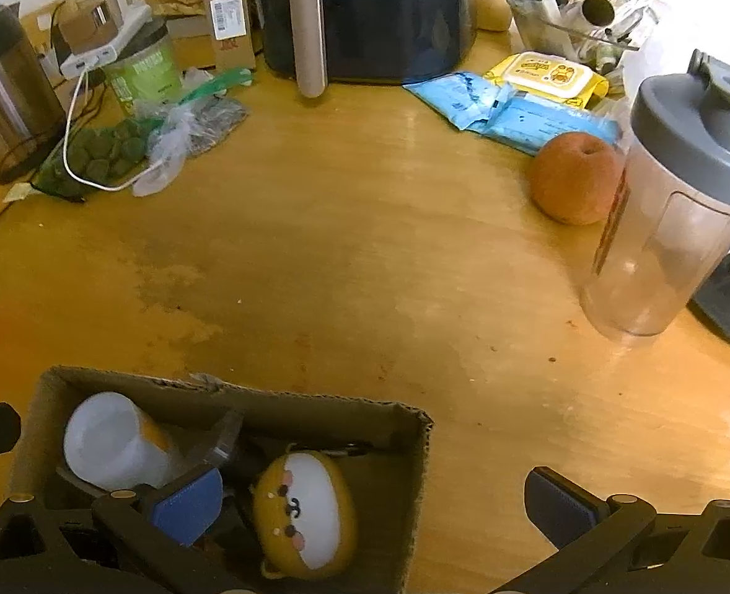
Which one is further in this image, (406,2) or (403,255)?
(406,2)

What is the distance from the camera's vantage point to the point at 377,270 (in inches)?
13.85

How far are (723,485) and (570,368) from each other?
143 millimetres

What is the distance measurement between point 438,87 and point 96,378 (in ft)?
1.455

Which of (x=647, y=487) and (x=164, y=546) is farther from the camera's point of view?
(x=647, y=487)

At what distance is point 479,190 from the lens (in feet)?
1.306

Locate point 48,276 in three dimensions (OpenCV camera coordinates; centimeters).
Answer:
(-32.3, -3.1, 39.6)

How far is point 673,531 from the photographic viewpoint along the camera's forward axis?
0.223ft

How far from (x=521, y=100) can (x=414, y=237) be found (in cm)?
19.5

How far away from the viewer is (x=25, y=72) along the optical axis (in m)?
0.478

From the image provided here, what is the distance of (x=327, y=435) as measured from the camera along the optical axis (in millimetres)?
248

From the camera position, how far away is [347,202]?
0.400 m

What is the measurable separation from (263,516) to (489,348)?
0.594ft

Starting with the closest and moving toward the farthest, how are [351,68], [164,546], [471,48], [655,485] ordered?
[164,546]
[655,485]
[351,68]
[471,48]

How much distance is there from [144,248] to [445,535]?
35.0 centimetres

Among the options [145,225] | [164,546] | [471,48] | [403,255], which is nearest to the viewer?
[164,546]

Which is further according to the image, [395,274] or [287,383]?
[395,274]

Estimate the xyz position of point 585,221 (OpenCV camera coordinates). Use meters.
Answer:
(0.178, -0.066, 0.345)

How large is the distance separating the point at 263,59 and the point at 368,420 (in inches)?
23.02

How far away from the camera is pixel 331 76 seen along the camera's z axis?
51.8cm

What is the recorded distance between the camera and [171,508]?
9.1cm

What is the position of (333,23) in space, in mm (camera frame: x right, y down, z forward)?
(-36, -308, 455)

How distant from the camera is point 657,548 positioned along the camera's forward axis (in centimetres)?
6.9
